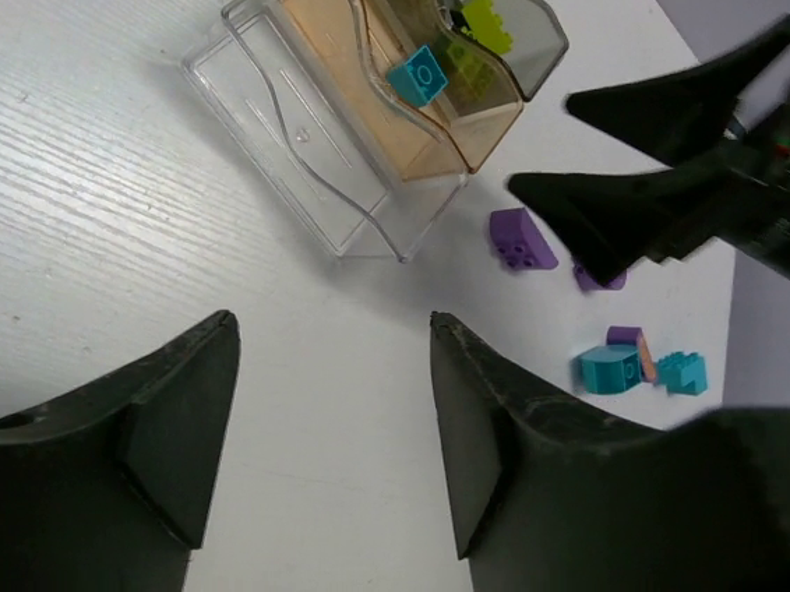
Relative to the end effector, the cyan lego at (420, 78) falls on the right.
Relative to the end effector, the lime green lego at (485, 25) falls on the right.
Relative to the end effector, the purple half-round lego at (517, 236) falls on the right.
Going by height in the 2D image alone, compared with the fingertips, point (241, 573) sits lower.
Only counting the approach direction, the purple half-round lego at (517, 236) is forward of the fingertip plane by 20.9 cm.
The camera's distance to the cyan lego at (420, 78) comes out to 37.1 cm.
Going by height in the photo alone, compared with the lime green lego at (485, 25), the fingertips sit lower.
